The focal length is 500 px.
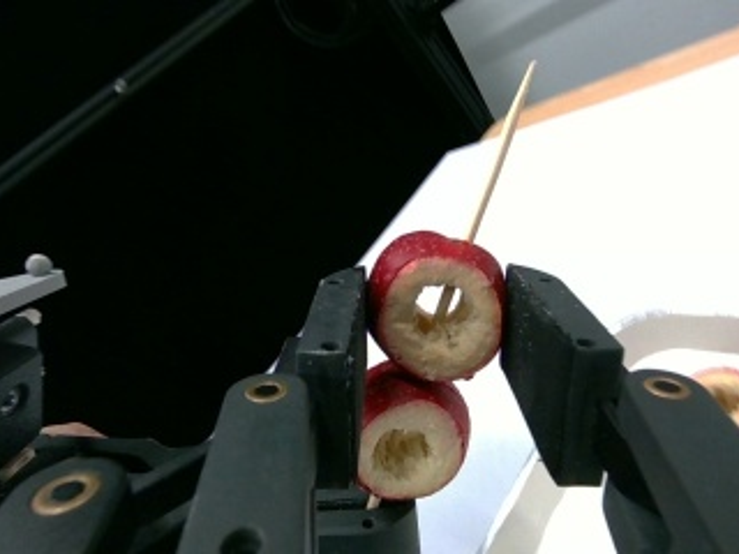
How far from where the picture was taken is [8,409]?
126 mm

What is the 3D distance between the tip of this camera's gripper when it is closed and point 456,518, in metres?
0.147

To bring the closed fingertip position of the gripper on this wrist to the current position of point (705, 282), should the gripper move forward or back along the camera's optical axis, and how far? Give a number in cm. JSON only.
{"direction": "forward", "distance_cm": 10.4}

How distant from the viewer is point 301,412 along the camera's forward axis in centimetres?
6.2

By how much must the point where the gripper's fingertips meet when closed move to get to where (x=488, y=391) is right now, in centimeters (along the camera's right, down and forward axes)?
(4.9, 5.4, 15.0)

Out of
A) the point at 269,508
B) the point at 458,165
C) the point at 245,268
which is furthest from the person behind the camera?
the point at 245,268

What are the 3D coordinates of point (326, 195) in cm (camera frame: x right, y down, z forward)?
(-12.0, -23.7, 146.3)

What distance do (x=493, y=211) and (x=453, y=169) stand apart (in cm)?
15.9

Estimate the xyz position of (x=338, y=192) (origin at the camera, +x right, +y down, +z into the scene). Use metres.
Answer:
(-0.088, -0.248, 1.485)

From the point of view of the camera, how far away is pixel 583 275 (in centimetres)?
27.7

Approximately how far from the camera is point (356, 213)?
151.7 centimetres

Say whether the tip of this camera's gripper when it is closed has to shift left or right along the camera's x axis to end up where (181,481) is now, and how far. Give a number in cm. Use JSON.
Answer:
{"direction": "left", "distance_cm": 3.8}

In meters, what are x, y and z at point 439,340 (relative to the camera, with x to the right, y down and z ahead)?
(0.014, 0.012, 0.095)

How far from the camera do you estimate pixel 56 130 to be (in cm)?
107.2

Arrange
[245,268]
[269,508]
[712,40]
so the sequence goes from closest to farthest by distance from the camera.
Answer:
1. [269,508]
2. [712,40]
3. [245,268]

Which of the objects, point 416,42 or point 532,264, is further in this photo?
point 416,42

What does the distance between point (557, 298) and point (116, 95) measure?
49.80 inches

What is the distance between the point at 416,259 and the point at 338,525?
8.0cm

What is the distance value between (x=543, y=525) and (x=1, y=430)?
0.174 metres

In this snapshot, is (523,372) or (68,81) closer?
(523,372)

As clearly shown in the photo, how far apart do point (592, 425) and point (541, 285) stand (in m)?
0.026

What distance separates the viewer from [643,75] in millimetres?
449

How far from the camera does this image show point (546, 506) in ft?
0.609

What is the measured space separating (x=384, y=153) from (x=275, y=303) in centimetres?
58.6

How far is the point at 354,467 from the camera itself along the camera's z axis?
7.8 cm

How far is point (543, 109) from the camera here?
0.549 metres

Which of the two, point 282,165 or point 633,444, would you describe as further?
point 282,165
